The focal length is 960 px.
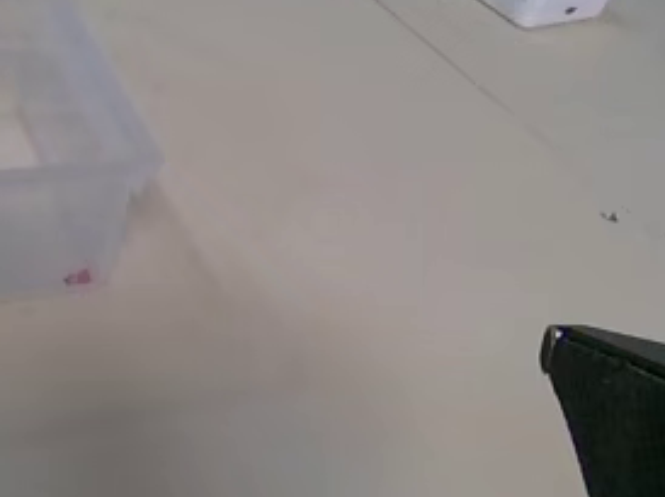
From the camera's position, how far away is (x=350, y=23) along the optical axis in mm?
460

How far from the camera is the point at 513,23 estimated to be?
0.515m

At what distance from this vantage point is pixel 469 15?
50.5cm

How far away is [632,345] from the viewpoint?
97 mm

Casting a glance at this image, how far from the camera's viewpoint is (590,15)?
1.759 ft

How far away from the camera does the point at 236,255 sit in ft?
0.999

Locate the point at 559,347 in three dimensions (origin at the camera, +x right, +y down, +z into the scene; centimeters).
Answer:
(2.4, 1.1, 10.8)

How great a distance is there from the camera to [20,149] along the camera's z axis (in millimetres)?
307

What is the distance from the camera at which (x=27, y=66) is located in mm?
328

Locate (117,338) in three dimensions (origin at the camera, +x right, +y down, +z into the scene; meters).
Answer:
(-0.060, 0.025, 0.261)

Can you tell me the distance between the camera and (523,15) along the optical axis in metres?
0.507
